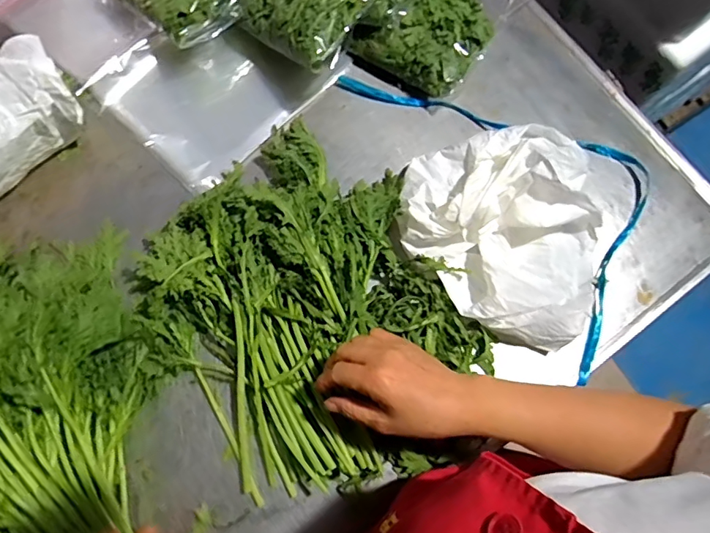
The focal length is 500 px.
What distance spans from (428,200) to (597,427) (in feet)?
0.862

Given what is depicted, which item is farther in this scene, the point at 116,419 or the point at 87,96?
the point at 87,96

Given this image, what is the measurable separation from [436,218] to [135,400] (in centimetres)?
34.7

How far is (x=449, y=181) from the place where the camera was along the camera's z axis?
1.798ft

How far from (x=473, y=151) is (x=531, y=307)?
179 mm

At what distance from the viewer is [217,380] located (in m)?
0.498

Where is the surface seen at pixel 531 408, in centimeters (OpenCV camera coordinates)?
(14.2, 11.4, 40.1)

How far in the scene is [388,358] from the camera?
0.402m

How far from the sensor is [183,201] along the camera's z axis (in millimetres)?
545

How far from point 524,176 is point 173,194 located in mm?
378

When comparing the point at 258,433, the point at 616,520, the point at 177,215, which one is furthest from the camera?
the point at 177,215

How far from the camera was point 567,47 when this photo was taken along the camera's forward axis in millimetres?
623

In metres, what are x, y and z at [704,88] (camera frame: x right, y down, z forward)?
(0.856, -0.437, 1.216)

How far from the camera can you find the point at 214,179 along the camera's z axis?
56.3cm

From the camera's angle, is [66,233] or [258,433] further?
[66,233]

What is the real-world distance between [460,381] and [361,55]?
0.405 m

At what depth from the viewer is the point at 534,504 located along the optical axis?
26.3 centimetres

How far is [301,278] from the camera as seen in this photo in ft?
1.642

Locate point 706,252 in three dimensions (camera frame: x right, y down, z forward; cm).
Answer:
(39.3, -1.5, 55.4)

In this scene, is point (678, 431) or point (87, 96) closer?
point (678, 431)

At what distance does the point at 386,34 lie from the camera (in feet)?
1.905

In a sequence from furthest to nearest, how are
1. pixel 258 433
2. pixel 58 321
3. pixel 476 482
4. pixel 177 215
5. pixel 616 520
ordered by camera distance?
1. pixel 177 215
2. pixel 258 433
3. pixel 58 321
4. pixel 476 482
5. pixel 616 520

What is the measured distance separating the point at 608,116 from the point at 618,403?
36.8 cm
